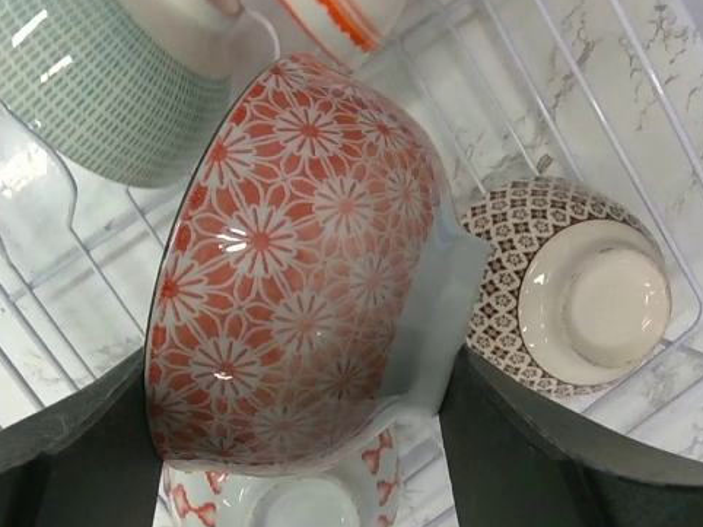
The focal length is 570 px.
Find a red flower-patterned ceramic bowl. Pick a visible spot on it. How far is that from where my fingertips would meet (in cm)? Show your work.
Where the fingertips would meet: at (305, 354), depth ≈ 14.9 cm
Red flower-patterned ceramic bowl: at (323, 269), depth ≈ 10.9 cm
Ahead = object depth - fingertip depth = 10.9 - 14.9 = -4.0 cm
Right of the fingertips ≈ 0.4 cm
Down from the fingertips ≈ -2.2 cm
Distance = √(ahead² + right² + down²) = √((-4.0)² + 0.4² + (-2.2)²) = 4.6 cm
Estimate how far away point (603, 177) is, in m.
0.321
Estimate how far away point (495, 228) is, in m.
0.265
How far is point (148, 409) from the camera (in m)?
0.117
